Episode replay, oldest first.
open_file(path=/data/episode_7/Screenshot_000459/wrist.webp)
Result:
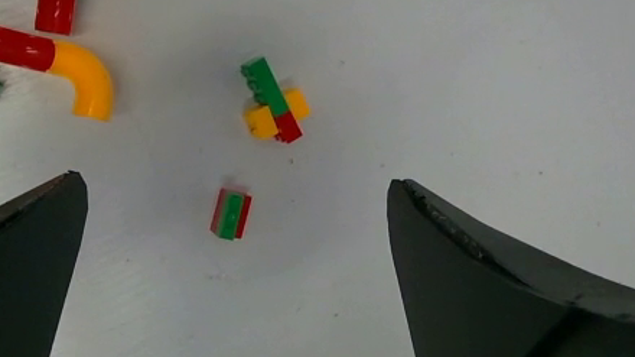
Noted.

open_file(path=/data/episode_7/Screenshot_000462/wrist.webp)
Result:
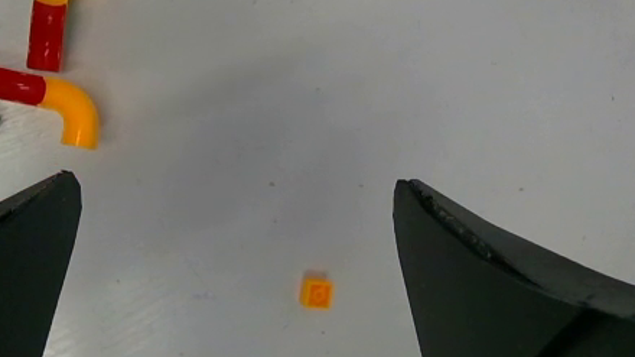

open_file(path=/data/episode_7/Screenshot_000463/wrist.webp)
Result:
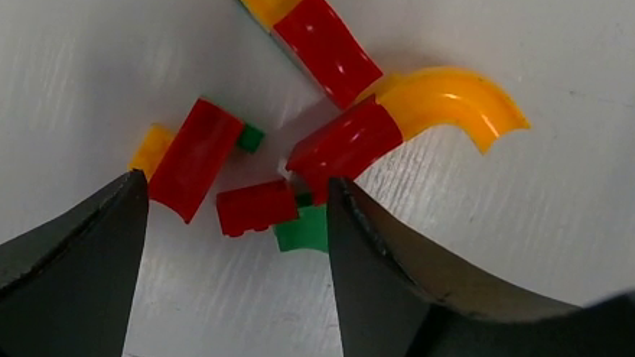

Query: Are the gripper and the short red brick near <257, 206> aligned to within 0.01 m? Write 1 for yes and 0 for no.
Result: 0
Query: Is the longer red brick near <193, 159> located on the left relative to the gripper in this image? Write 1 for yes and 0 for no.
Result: 1
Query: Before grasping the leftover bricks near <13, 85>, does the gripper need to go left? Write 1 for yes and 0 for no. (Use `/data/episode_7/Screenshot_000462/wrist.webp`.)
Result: 1
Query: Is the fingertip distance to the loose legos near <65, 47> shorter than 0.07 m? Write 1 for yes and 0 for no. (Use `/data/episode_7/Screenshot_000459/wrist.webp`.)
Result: 0
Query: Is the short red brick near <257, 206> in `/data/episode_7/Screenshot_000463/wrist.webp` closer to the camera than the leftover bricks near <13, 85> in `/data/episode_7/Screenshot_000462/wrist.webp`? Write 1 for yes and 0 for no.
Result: 1
